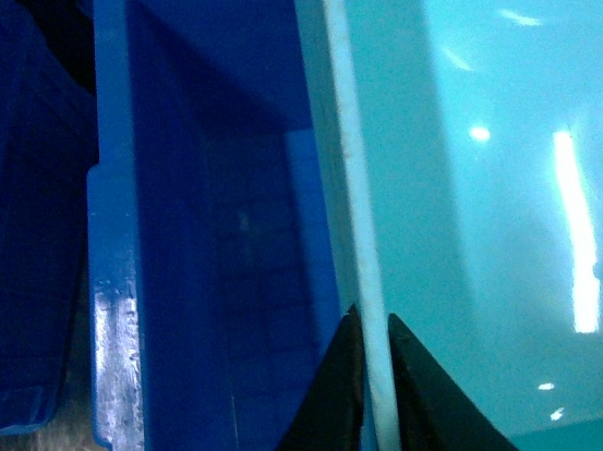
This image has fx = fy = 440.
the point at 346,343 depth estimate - 81 mm
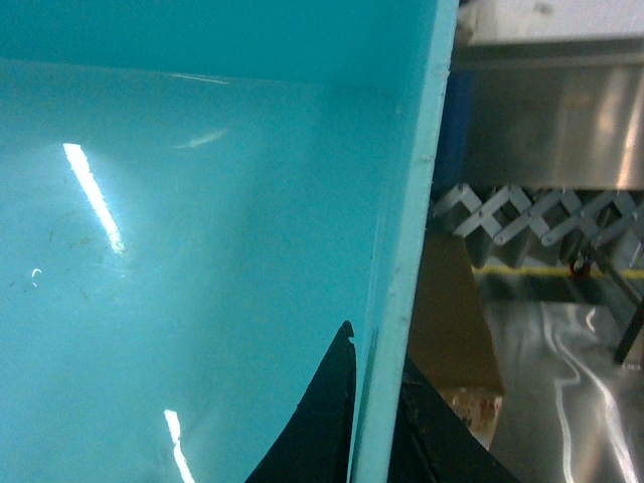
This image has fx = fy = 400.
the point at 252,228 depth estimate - 164 mm
